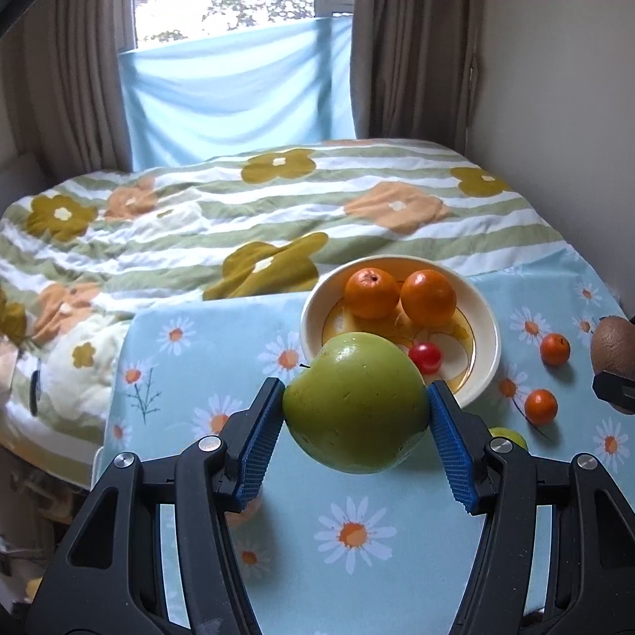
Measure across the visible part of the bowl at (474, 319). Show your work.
True span ≈ 20.1 cm
Opposite edges: (310, 293), (500, 350)
Apparent span = √((500 - 310)² + (350 - 293)²) = 198 px
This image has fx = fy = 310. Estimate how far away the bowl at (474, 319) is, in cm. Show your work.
Distance from the camera = focal length × true span / apparent span = 310 × 20.1 / 198 = 31.5 cm
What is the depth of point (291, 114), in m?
1.247
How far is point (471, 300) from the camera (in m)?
0.329
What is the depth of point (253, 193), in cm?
86.3
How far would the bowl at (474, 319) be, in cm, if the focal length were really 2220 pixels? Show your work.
Distance from the camera = focal length × true span / apparent span = 2220 × 20.1 / 198 = 225.4 cm
